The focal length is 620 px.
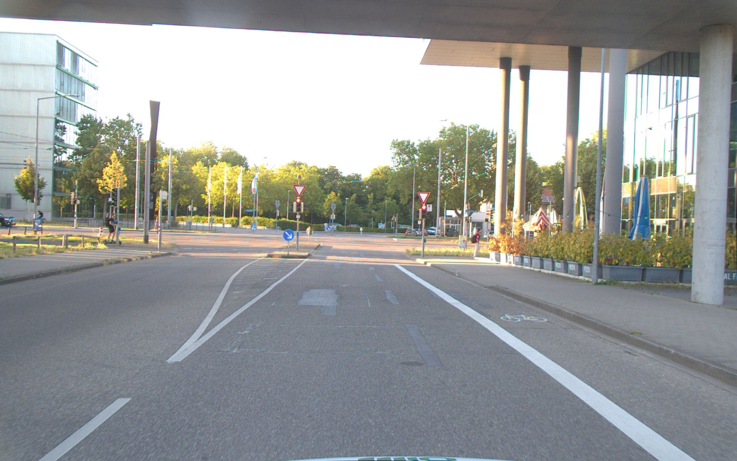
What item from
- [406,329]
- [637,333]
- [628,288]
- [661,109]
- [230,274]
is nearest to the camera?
[637,333]

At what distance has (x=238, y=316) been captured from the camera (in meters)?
10.5

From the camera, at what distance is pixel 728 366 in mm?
6537

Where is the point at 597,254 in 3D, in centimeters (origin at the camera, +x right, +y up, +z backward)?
(647, -76, -1795)

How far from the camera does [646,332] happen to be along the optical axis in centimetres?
869

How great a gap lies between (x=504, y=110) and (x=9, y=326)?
28668mm

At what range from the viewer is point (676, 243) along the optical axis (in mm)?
17986

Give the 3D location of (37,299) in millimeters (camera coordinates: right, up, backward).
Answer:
(-7161, -1464, -13160)

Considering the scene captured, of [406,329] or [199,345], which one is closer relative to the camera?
[199,345]

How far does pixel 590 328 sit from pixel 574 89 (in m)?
23.2

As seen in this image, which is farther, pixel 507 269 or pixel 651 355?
pixel 507 269

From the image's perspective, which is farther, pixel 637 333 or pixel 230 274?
pixel 230 274

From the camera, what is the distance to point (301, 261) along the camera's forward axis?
28.7 meters

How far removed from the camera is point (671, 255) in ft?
58.8

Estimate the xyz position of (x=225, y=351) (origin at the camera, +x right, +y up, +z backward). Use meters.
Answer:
(-1.85, -1.46, -7.65)

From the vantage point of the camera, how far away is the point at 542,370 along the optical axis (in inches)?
267

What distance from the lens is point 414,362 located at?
716 centimetres

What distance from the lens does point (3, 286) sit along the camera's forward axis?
15910 millimetres

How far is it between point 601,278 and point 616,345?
1071 centimetres

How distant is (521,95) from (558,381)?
1232 inches

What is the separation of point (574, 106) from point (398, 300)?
20642 mm

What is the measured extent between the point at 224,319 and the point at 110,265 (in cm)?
1649

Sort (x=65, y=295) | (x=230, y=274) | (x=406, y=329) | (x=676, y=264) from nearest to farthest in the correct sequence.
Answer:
(x=406, y=329)
(x=65, y=295)
(x=676, y=264)
(x=230, y=274)
